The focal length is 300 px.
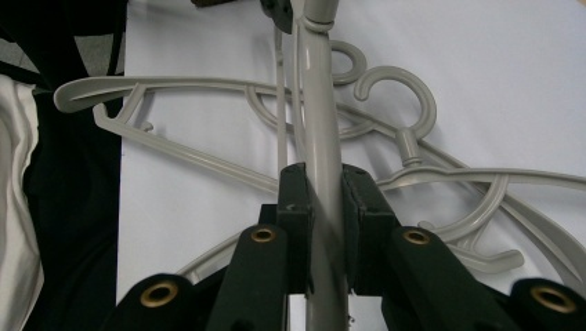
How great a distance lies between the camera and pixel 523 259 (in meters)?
0.184

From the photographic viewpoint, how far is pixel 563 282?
0.620ft

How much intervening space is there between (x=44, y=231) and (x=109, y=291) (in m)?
0.085

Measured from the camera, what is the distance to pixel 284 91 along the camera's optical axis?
0.269 meters

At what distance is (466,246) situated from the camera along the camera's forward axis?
0.624ft

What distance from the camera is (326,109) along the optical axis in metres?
0.115

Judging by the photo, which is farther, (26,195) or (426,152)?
(26,195)

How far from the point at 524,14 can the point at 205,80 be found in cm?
35.4

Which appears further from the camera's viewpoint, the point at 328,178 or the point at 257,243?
the point at 328,178

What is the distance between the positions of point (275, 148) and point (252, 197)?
0.048 metres

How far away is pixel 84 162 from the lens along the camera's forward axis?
0.323 meters

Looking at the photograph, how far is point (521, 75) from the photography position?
0.284m

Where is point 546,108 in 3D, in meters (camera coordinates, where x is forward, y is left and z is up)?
(0.262, -0.223, 0.050)

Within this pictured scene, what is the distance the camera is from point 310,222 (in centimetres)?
7.7

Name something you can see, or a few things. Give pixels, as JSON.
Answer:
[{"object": "hanger", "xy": [322, 171]}]

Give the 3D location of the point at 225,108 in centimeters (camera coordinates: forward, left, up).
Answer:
(27.5, 6.1, 5.2)

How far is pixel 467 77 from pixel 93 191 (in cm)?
39.3

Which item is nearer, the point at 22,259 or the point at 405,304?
the point at 405,304
